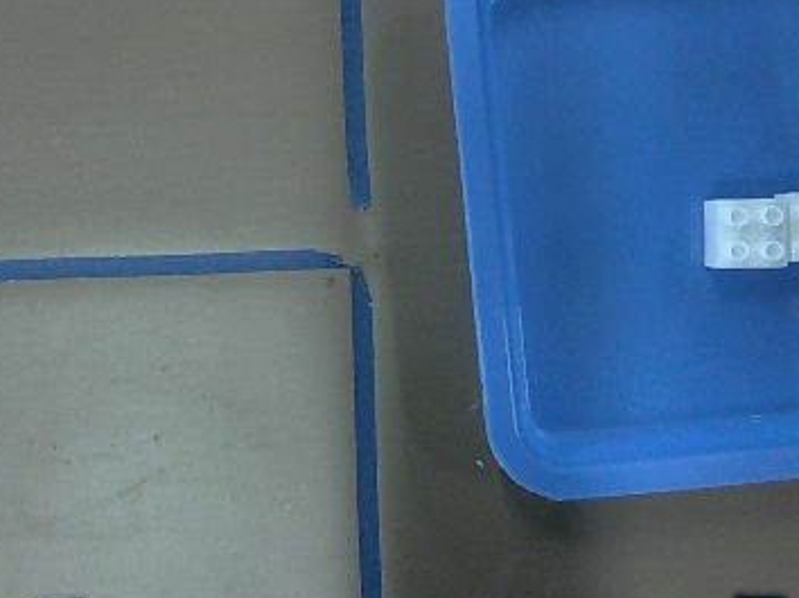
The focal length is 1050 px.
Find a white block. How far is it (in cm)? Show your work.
Location: (745, 231)
Edge pixels: (705, 233), (786, 233)
Size in the image = 786 − 705 = 81 px
Physical size ≈ 3.6 cm
Depth = focal length × physical size ÷ size in the image = 1050 × 3.6 ÷ 81 = 46.7 cm
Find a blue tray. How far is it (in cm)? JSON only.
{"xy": [660, 59], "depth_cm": 50.7}
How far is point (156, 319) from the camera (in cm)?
51.1
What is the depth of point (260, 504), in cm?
51.0
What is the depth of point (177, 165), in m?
0.51
